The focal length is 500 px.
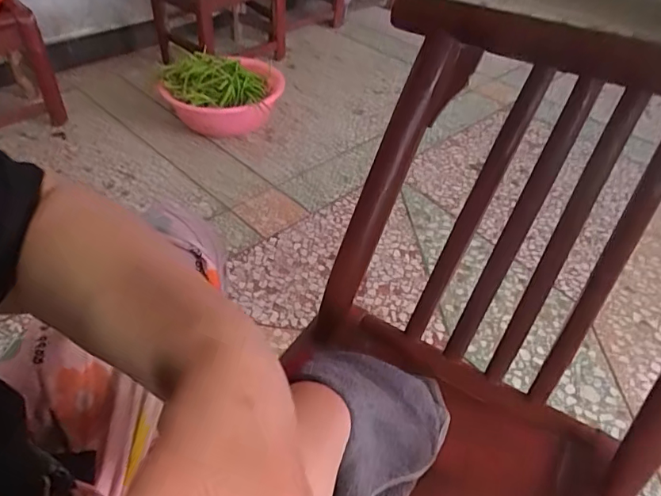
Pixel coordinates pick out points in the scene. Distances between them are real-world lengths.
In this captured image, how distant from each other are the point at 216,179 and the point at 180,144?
0.191 m

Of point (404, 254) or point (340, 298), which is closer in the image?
point (340, 298)

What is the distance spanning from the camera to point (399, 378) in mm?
509

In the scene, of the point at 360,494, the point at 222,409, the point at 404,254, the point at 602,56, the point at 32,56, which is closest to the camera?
the point at 222,409

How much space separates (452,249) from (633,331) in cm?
77.0

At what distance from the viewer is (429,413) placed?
51.2 centimetres

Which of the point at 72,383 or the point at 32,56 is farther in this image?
the point at 32,56

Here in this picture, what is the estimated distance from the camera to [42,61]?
1320mm

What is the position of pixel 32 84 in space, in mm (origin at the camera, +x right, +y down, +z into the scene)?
(-923, -506, 1543)

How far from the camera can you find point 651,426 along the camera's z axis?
443 mm

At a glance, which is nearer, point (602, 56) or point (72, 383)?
point (72, 383)

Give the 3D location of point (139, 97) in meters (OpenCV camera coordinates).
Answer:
(-0.606, -0.480, 1.587)

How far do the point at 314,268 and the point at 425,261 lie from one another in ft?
0.870

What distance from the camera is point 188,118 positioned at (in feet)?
4.856

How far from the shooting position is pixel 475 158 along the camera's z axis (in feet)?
5.045

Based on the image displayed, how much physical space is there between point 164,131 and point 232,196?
0.356 meters

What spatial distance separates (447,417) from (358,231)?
0.726 feet

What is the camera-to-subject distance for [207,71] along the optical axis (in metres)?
1.389

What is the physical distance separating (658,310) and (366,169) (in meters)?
0.775

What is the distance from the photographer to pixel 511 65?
2.034m

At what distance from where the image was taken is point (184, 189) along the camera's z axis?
1.338 metres

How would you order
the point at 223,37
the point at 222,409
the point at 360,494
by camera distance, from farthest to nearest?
1. the point at 223,37
2. the point at 360,494
3. the point at 222,409

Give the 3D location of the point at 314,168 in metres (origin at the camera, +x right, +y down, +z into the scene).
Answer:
(-0.045, -0.220, 1.375)
